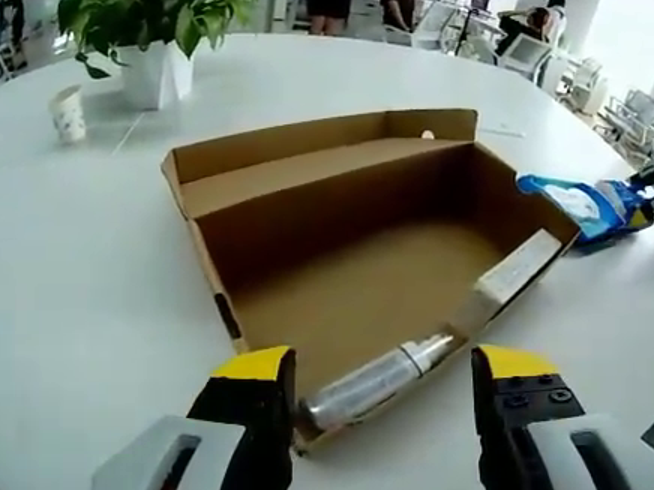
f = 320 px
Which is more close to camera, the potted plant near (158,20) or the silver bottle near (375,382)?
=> the silver bottle
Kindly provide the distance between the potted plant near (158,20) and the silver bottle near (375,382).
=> 51.7 cm
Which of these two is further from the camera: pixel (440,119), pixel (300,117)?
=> pixel (300,117)
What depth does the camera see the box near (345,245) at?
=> 30.6 cm
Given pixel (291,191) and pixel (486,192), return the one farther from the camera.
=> pixel (486,192)
